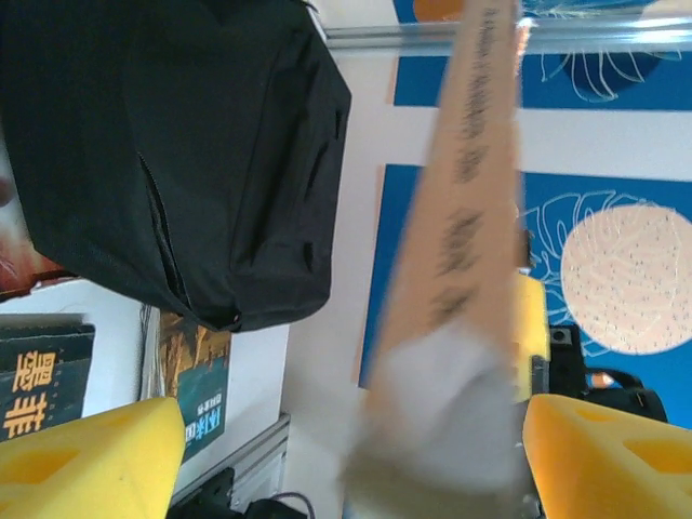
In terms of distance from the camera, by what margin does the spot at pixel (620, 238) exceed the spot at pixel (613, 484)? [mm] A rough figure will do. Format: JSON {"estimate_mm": 620}
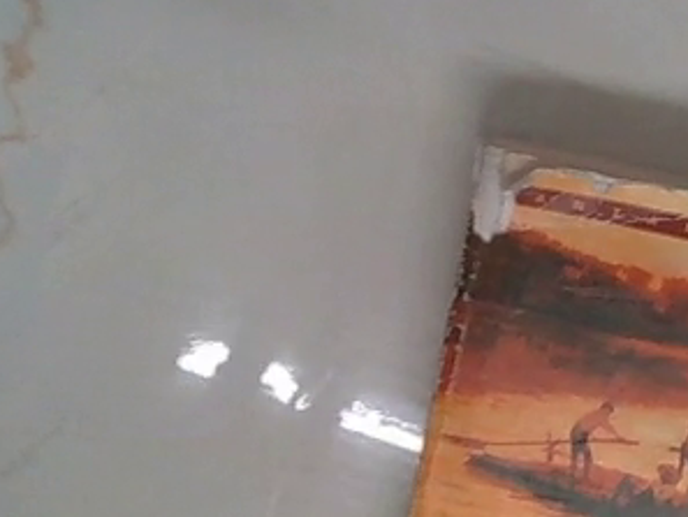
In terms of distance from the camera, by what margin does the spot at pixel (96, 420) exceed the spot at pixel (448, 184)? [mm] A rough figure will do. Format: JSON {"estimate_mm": 30}
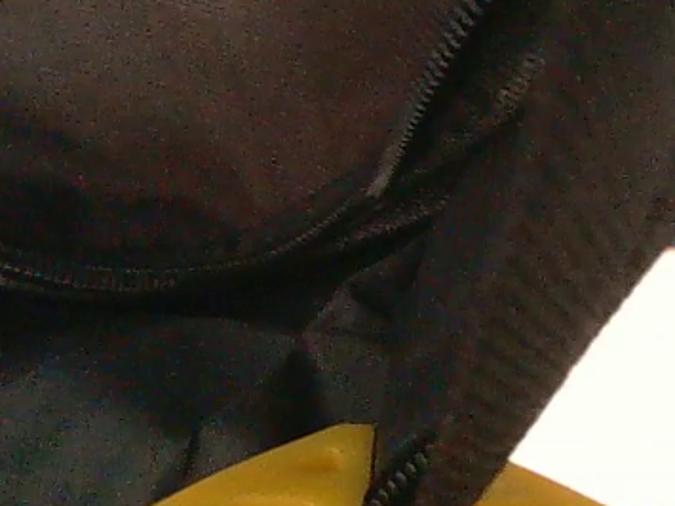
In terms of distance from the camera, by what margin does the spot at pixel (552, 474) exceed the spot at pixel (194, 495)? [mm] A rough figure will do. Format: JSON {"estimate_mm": 199}
